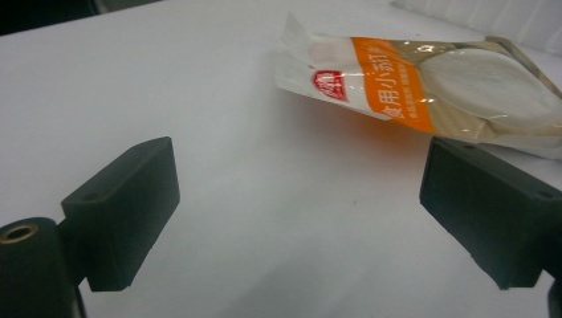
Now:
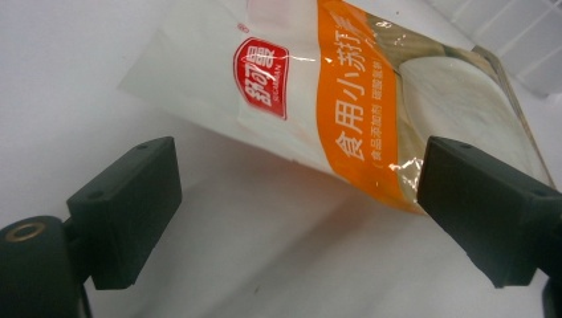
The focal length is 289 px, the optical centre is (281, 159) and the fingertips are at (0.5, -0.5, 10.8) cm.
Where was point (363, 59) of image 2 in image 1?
[390, 64]
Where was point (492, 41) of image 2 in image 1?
[509, 31]
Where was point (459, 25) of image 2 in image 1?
[477, 29]
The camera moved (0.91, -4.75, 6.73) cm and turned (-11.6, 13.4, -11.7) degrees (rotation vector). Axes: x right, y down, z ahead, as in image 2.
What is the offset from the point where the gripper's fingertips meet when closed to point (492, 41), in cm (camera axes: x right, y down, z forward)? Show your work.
Match in image 1: (509, 31)
Lens distortion: small
Corrected for the turn = (509, 31) rotated by (11.6, -13.4, 11.7) degrees = (454, 22)
Disparity in x = 454 - 492 = -38 px
Pixels from centre = 454 - 281 = 173 px
Depth = (focal length * move right - pixels from centre * move ahead) / disparity = (289 * 0.91 - 173 * 6.73) / (-38) = (262.99 - 1164.29) / (-38) = -901.3 / (-38) = 23.7 cm
Right of the camera ≈ 17.6 cm
Down from the camera ≈ -9.7 cm
Offset = (right, down, depth) - fingertips = (17.6, -9.7, 23.7) - (0.5, -0.5, 10.8) = (17.1, -9.2, 12.9) cm
Is that point where the fingertips would close? no
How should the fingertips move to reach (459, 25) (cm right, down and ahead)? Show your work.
Match in image 1: (477, 29)
Lens distortion: small
Corrected for the turn = (477, 29) rotated by (11.6, -13.4, 11.7) degrees = (430, 11)
Disparity in x = 430 - 459 = -29 px
Pixels from centre = 430 - 281 = 149 px
Depth = (focal length * move right - pixels from centre * move ahead) / disparity = (289 * 0.91 - 149 * 6.73) / (-29) = (262.99 - 1002.77) / (-29) = -739.78 / (-29) = 25.5 cm
Right of the camera ≈ 16.0 cm
Down from the camera ≈ -11.9 cm
Offset = (right, down, depth) - fingertips = (16.0, -11.9, 25.5) - (0.5, -0.5, 10.8) = (15.5, -11.4, 14.7) cm
Is that point where the fingertips would close? no
